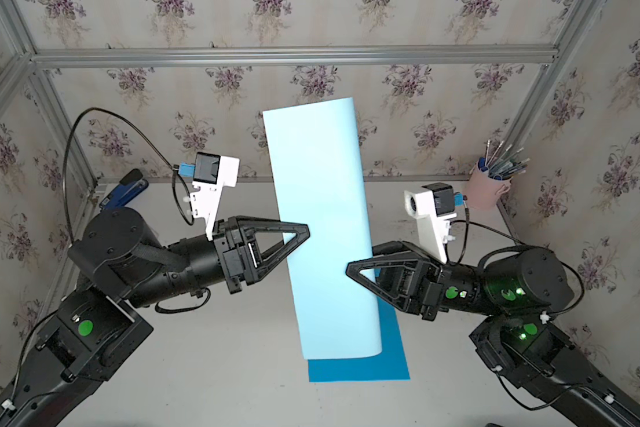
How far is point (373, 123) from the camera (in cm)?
114.6
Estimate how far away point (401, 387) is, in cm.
86.0
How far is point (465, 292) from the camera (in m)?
0.488
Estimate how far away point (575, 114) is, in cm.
95.8
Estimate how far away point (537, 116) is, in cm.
108.1
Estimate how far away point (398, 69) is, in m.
1.033
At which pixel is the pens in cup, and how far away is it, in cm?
(500, 163), 113.1 cm
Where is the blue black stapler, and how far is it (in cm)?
(129, 188), 116.3 cm
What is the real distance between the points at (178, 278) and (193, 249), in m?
0.034
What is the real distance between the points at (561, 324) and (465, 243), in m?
0.734
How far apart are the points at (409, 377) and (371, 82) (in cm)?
69.7
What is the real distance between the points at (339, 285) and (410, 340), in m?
0.499
